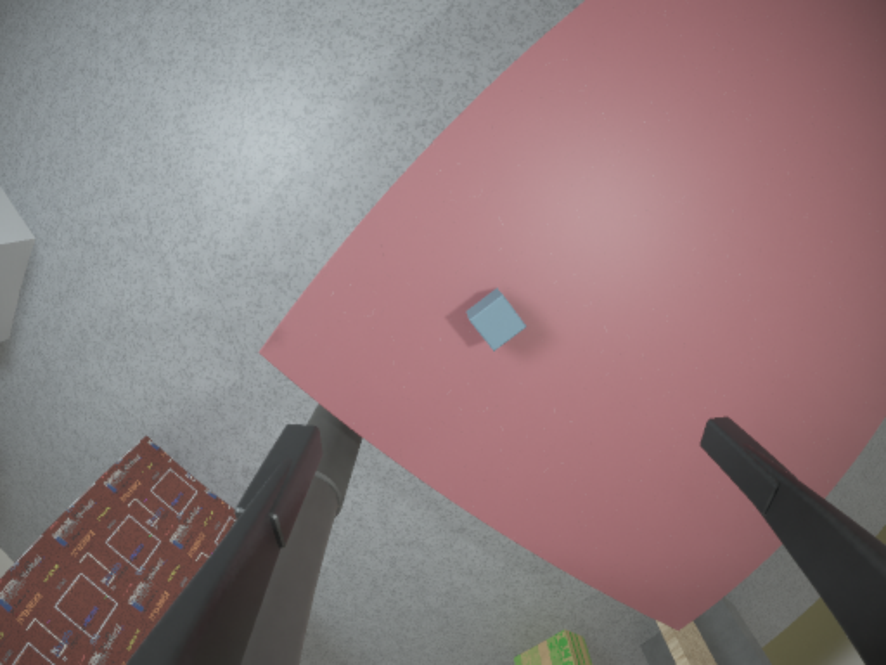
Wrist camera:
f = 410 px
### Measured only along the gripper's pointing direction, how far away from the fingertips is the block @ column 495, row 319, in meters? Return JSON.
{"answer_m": 0.278}

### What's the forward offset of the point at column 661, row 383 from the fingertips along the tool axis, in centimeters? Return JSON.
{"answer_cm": 31.6}

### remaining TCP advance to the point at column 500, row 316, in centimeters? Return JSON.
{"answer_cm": 27.8}

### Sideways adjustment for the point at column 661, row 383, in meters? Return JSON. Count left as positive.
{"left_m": -0.246}

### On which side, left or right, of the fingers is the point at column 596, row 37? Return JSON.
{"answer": "right"}

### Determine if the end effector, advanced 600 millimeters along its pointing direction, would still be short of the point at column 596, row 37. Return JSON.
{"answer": false}

